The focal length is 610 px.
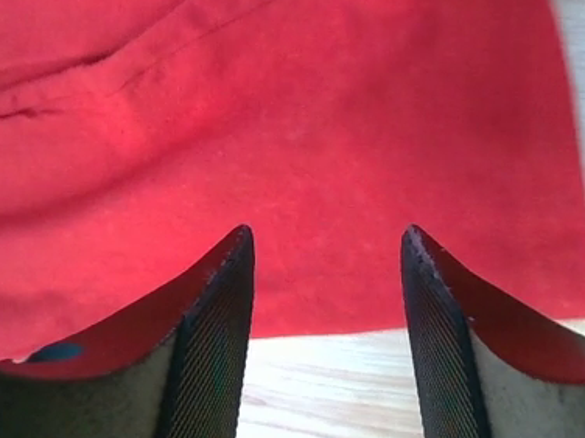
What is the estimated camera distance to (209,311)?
9.6 cm

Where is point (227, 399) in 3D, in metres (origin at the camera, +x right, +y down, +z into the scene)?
(-0.011, 0.032, 0.112)

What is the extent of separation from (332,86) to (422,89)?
0.091ft

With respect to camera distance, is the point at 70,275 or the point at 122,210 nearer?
the point at 122,210

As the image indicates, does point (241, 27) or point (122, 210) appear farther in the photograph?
point (122, 210)

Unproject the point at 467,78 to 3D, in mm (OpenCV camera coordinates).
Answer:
(51, -41, 168)

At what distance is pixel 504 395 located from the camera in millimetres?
62

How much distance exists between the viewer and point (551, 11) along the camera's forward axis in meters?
0.15

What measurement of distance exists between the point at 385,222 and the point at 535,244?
0.157 ft

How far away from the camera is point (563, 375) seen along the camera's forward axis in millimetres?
61

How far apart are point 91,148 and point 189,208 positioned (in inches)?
1.64

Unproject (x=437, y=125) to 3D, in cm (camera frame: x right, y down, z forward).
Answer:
(4.4, -2.8, 17.7)

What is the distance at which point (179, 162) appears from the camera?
21.1 centimetres

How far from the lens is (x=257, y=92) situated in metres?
0.19

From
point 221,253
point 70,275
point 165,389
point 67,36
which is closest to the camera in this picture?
point 165,389

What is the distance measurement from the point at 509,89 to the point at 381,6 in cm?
4.4

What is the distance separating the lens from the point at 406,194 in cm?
19.1

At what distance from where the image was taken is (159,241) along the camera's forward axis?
228 millimetres

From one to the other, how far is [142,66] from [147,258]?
0.243ft

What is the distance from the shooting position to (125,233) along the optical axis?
0.758ft

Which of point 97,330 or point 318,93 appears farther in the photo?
point 318,93

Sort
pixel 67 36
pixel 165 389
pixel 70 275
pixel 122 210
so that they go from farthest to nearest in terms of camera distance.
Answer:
1. pixel 70 275
2. pixel 122 210
3. pixel 67 36
4. pixel 165 389
